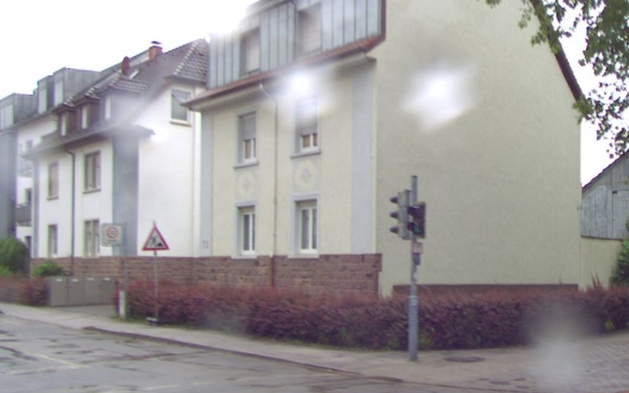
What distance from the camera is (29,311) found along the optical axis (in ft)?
97.4

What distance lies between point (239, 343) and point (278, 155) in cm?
893

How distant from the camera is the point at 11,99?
52.5 m

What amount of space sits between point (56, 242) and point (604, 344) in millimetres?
30850

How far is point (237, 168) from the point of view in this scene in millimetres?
26081

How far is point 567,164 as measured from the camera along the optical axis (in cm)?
2594

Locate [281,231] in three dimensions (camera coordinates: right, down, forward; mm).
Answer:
(-973, 1055, 23829)

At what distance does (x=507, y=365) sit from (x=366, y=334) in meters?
3.73

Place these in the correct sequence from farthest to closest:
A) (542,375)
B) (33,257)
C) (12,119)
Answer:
(12,119), (33,257), (542,375)

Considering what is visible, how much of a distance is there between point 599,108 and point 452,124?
6461mm

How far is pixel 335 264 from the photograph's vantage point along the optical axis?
2158 centimetres

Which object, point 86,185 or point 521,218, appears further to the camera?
point 86,185

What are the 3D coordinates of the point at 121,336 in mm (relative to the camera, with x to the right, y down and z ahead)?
(-4864, 3456, 19636)

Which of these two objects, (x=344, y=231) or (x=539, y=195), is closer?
(x=344, y=231)

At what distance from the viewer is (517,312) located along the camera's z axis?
48.2 feet

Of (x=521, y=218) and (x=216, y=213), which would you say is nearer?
(x=521, y=218)

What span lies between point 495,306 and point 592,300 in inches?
116

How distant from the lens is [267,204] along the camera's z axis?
2456cm

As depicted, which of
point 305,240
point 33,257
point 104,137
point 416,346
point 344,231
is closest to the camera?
point 416,346

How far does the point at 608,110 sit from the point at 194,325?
12.1 m

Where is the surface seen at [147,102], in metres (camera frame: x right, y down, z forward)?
(-7.13, -3.84, 34.19)

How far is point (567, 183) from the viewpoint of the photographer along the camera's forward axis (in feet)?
85.0

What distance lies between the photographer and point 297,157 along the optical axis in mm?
23376
